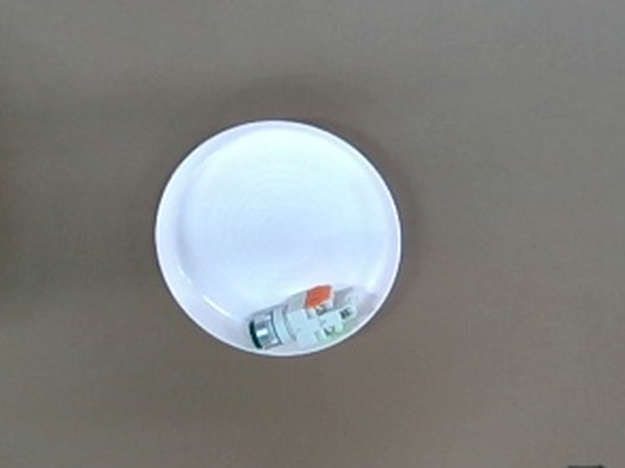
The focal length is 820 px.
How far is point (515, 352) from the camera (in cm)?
65.2
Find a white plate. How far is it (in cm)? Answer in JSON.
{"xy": [274, 212], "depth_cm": 62.5}
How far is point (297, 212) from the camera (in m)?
0.625
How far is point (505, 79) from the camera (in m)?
0.601
